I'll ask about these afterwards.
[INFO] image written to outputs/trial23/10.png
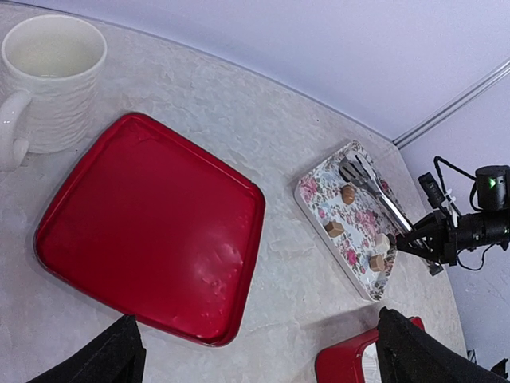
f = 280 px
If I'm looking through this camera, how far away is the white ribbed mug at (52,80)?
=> 146 mm
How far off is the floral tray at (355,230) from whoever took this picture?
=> 425 mm
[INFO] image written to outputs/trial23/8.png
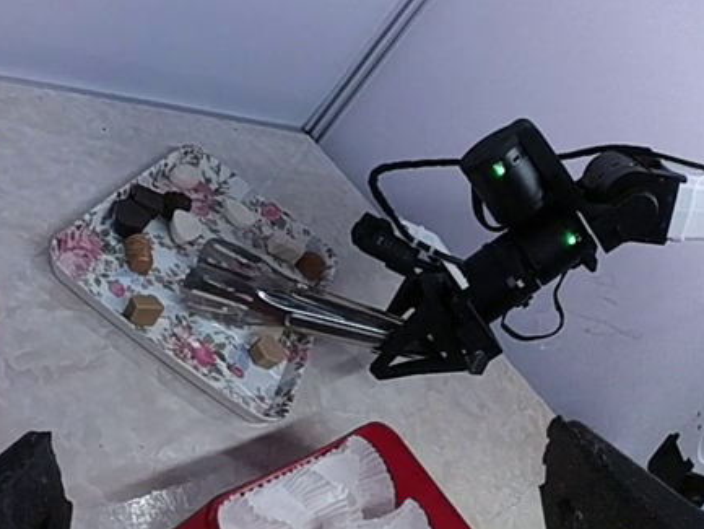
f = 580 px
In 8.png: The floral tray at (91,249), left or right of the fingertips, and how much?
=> left 158 mm
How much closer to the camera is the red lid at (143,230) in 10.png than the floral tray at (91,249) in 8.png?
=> 196 mm
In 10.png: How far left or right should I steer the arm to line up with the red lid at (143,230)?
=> left 98 mm
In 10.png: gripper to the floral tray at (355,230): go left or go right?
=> right
